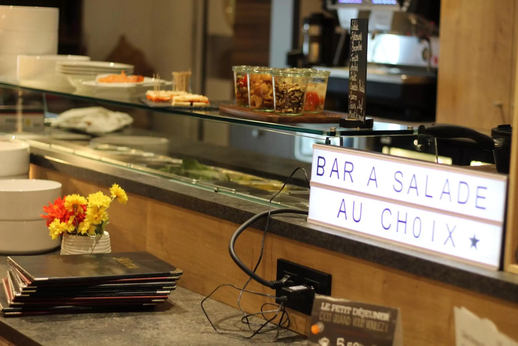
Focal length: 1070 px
Q: How far apart are the artificial flower arrangement seen at (81, 212) and the black power cable seen at (259, 279) in real space, point to point (centimeters)? Roughly is fine. Don't use digits.
A: Fifty-one centimetres
Q: Report the depth value at the white cloth seen at (92, 120). Measure in centimeters. Roughly is fine. Don't use digits.
A: Two hundred ninety-four centimetres
Q: Tell me the distance from the camera to the artificial flower arrangement seen at (81, 212). Measure in centimeters. Roughly is fine. Don't use digits.
A: Two hundred twenty-seven centimetres
